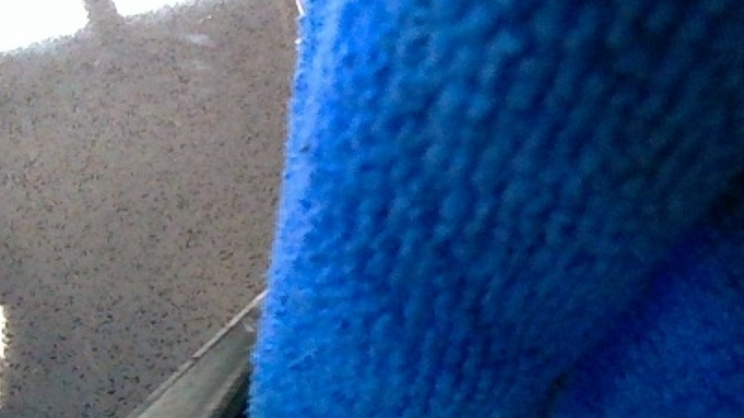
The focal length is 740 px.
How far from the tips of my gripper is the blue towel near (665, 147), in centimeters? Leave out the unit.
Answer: 5.1
